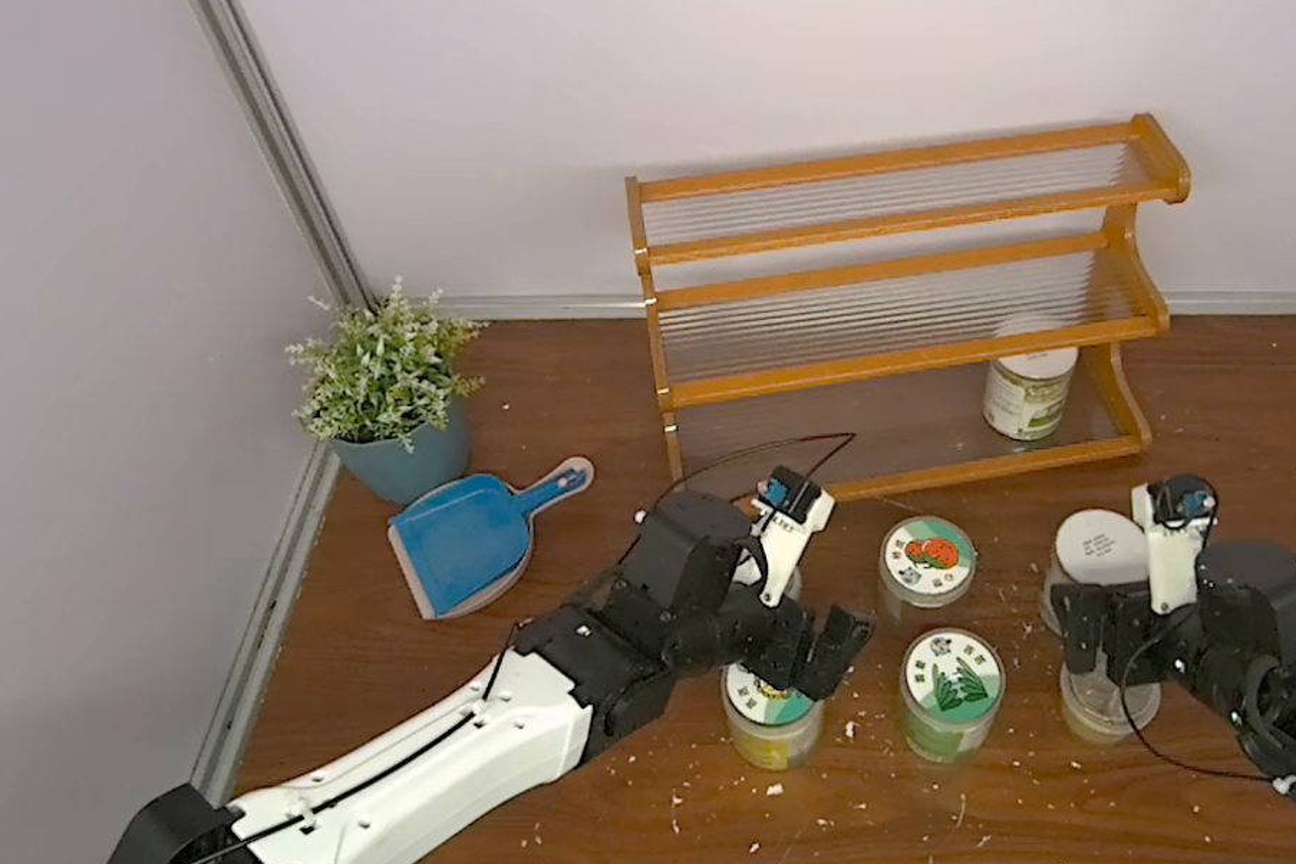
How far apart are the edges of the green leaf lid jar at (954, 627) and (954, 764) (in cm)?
11.2
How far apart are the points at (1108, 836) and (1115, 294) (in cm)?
51.9
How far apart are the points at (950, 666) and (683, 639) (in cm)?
27.8
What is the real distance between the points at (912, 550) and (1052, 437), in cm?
25.4
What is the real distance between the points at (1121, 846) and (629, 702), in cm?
47.8
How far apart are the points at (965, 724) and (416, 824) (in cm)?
47.0
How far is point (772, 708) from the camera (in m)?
0.83
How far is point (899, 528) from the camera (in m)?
0.94
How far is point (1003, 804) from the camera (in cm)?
86.8
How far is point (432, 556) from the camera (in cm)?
102.0
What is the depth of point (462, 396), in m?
1.00
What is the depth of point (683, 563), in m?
0.62
